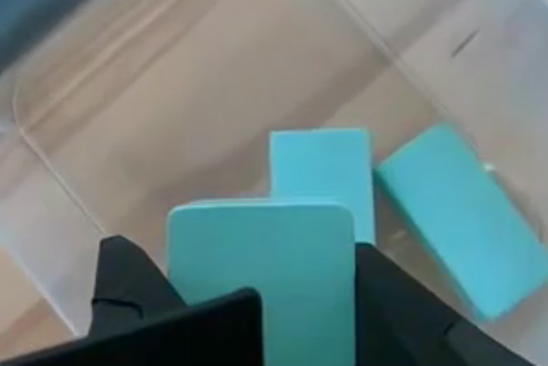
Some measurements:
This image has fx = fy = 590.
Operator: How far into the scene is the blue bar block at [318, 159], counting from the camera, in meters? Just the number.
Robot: 0.173
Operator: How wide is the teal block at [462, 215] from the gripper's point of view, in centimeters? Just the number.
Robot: 2.8
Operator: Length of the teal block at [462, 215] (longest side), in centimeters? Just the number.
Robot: 6.0
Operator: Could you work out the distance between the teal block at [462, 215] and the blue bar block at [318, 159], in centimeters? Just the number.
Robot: 4.8
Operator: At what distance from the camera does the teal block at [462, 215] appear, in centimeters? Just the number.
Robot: 17.9
